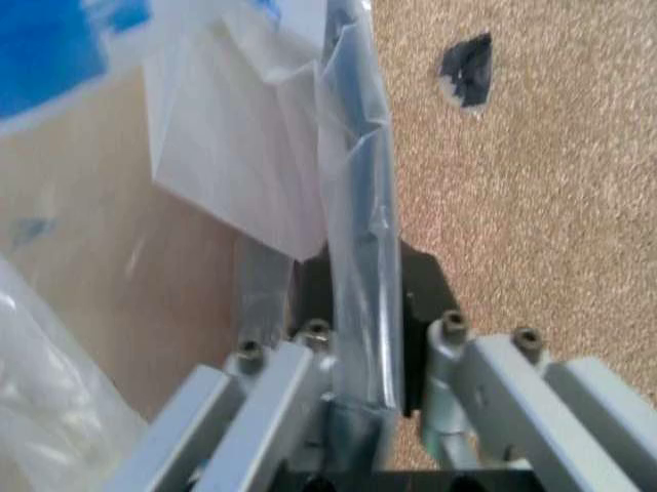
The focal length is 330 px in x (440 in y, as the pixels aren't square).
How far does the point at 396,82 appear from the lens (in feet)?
1.118

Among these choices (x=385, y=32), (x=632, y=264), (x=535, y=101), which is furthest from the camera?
(x=385, y=32)

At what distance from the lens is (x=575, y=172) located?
0.262 m

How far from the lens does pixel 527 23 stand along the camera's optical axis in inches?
11.66

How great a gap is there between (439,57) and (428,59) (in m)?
0.011

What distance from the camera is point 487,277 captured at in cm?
27.5

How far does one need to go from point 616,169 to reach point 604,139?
0.066 ft

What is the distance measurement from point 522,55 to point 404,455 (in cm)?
28.0

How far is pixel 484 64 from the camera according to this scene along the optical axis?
0.307 meters

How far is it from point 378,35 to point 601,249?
253 millimetres

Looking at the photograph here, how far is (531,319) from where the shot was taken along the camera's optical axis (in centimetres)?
25.6

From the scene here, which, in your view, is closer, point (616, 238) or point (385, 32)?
point (616, 238)

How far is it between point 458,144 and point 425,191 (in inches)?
1.71

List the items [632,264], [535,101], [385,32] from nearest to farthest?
[632,264] → [535,101] → [385,32]

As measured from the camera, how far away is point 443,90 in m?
0.319

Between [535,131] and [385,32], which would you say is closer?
[535,131]

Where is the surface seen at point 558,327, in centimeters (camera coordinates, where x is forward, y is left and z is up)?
(24.8, -17.6, -4.5)

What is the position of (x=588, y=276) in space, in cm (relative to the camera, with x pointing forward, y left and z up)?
(24.6, -19.7, -1.6)

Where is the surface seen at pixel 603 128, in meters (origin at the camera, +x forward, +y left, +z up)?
(0.259, -0.219, 0.071)

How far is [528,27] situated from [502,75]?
0.039 metres

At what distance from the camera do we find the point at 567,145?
26.7 cm

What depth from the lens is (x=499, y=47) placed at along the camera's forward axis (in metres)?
0.303
